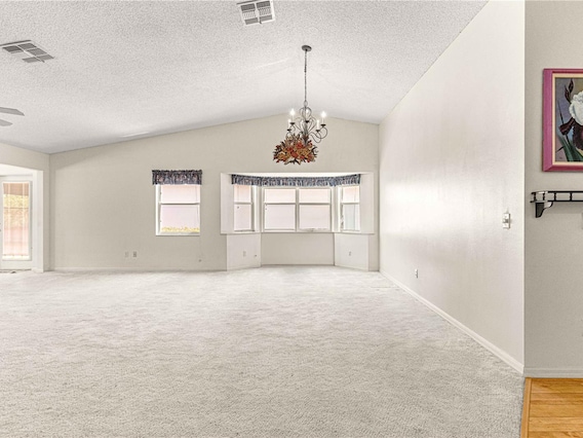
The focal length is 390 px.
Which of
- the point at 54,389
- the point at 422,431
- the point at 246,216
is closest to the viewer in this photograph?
the point at 422,431

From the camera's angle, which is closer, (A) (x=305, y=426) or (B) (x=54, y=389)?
(A) (x=305, y=426)

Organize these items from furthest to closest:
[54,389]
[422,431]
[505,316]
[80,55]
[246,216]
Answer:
[246,216], [80,55], [505,316], [54,389], [422,431]

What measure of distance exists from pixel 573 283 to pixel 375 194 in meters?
5.56

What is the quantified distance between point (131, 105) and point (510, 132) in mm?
5462

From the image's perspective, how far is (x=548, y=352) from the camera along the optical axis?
112 inches

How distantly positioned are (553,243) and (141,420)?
119 inches

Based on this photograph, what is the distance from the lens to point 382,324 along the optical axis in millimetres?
4204

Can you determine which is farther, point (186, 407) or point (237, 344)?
point (237, 344)

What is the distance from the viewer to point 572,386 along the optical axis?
2.70 metres

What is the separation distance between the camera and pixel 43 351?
3.40m

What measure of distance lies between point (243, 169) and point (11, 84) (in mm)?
4385

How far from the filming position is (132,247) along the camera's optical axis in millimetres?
8467

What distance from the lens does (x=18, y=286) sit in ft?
21.7

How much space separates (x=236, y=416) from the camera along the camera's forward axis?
225 cm

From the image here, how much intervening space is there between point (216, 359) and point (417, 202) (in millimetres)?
3610

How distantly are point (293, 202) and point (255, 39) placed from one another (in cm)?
527

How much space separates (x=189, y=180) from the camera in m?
8.41

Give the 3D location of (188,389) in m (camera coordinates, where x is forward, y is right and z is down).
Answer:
(2.62, -0.70, 1.15)

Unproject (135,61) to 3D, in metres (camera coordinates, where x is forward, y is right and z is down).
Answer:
(4.64, -1.86, -1.88)

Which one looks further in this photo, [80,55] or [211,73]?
[211,73]

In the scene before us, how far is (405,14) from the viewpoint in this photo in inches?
151

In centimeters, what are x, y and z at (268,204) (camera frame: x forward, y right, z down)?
(948, -56, -36)
